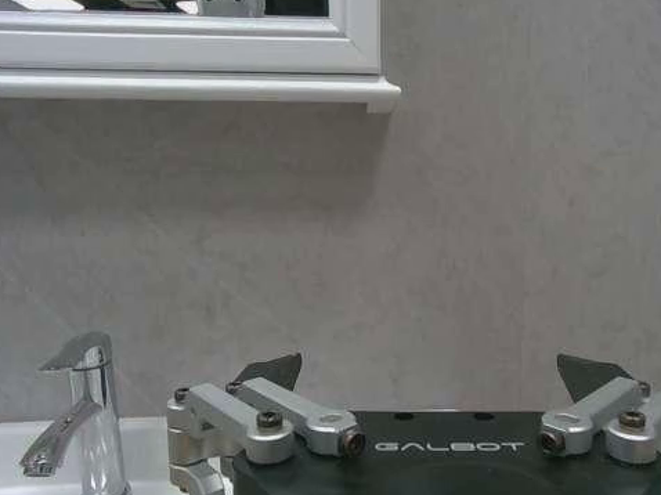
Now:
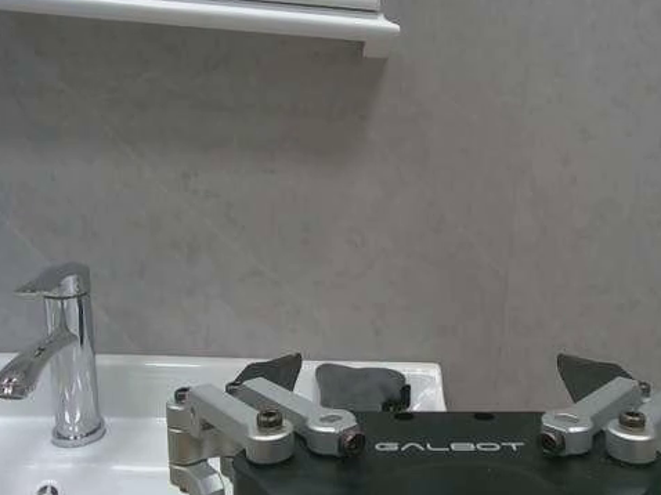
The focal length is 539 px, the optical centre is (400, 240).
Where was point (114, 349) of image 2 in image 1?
[136, 412]
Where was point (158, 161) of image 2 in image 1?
[172, 226]
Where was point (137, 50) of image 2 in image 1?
[148, 121]
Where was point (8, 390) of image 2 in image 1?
[37, 469]
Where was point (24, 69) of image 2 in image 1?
[41, 147]
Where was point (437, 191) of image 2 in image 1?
[447, 239]
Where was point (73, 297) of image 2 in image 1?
[96, 368]
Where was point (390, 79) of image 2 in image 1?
[394, 133]
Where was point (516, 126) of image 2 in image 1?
[521, 170]
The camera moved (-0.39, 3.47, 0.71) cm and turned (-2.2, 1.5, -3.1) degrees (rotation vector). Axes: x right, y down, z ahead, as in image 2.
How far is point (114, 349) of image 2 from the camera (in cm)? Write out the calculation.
Same point in image 1: (136, 412)
Lens distortion: small
With the camera's turn undone = (136, 412) rotated by (2.2, -1.5, 3.1) degrees = (113, 377)
Shift in y = 377 − 349 = 28 px
Pixels from centre = 377 − 240 = 137 px
Depth = (focal length × move down − pixels from centre × move ahead) ÷ shift = (539 × 3.47 − 137 × 0.71) ÷ 28 = (1870.33 − 97.27) ÷ 28 = 1773.06 ÷ 28 = 63.3 cm
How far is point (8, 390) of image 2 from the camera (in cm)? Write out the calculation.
Same point in image 1: (37, 469)
Lens distortion: small
With the camera's turn undone = (37, 469) rotated by (2.2, -1.5, 3.1) degrees = (10, 429)
Shift in y = 429 − 390 = 39 px
Pixels from centre = 429 − 240 = 189 px
Depth = (focal length × move down − pixels from centre × move ahead) ÷ shift = (539 × 3.47 − 189 × 0.71) ÷ 39 = (1870.33 − 134.19) ÷ 39 = 1736.14 ÷ 39 = 44.5 cm
